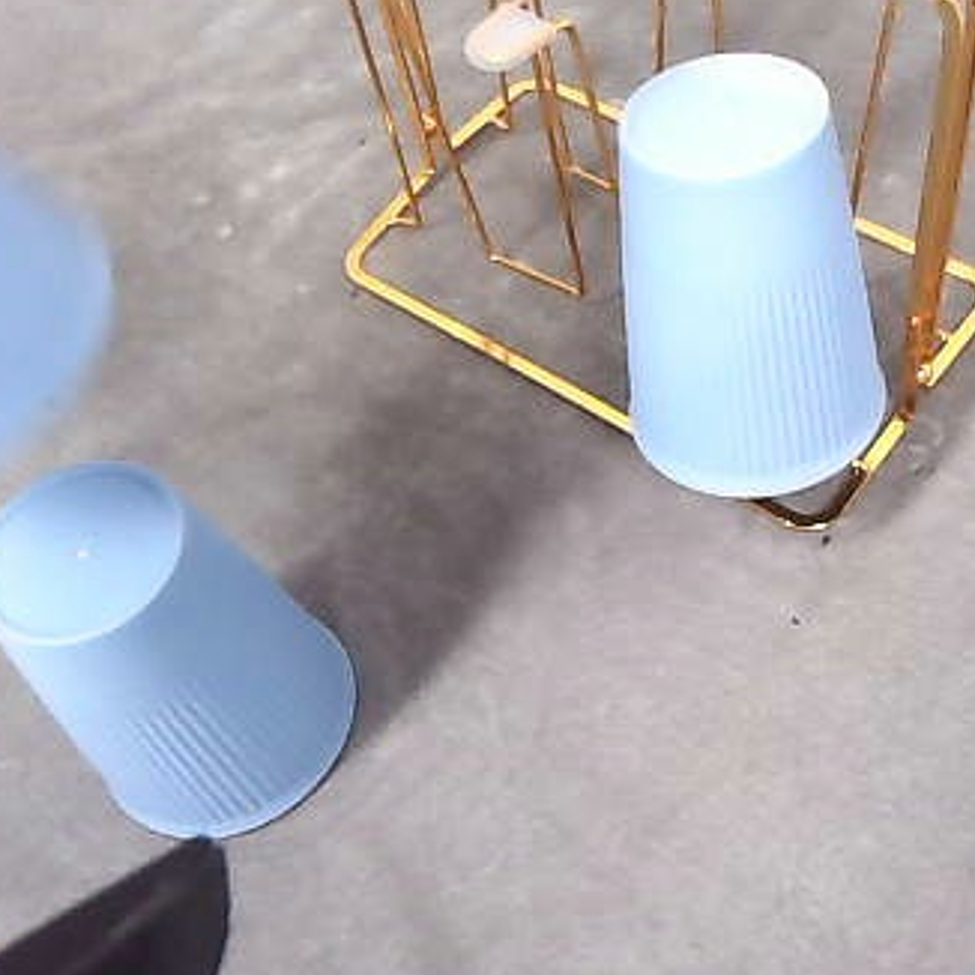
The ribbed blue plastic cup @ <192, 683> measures 6.9 cm across.
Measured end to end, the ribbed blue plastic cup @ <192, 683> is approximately 12.7 cm.
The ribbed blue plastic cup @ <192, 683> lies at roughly 36.6 cm from the camera.
